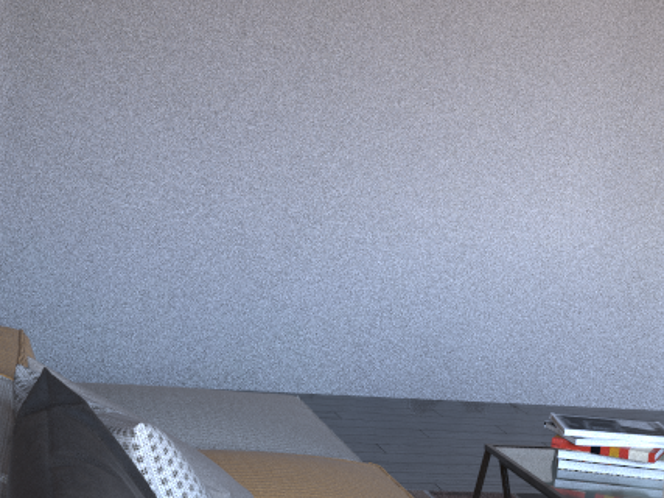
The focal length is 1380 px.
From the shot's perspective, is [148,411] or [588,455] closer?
[588,455]

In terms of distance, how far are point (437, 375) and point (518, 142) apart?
43.9 inches

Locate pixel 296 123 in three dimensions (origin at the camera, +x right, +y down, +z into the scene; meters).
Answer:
(-0.15, -0.53, 6.01)

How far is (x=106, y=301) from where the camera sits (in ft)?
19.4

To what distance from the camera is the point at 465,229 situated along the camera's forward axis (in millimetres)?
6208

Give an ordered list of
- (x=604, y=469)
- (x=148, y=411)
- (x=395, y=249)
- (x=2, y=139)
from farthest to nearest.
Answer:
(x=395, y=249) > (x=2, y=139) > (x=148, y=411) > (x=604, y=469)

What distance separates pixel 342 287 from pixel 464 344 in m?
0.63

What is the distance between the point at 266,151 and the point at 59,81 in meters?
0.88

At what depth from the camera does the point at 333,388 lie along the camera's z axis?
6145mm

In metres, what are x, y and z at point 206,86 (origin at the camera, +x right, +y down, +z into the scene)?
(-0.52, -0.67, 5.92)

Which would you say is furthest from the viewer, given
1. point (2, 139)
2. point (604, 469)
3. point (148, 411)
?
point (2, 139)

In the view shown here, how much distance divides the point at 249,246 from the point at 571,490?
10.9 ft

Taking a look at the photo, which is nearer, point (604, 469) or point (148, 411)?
point (604, 469)

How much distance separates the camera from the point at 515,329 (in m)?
6.30

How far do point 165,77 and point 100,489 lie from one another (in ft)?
15.0

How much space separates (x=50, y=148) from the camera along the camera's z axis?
581 cm

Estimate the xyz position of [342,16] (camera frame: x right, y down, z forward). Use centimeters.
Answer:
(5, -98, 601)

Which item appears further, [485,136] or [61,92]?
[485,136]

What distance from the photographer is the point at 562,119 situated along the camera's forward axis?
6.26m

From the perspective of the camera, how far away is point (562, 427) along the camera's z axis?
308cm

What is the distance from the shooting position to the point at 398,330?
6185 millimetres

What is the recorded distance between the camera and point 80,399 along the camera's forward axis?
1.68 m

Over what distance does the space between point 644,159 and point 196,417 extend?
3.57 m
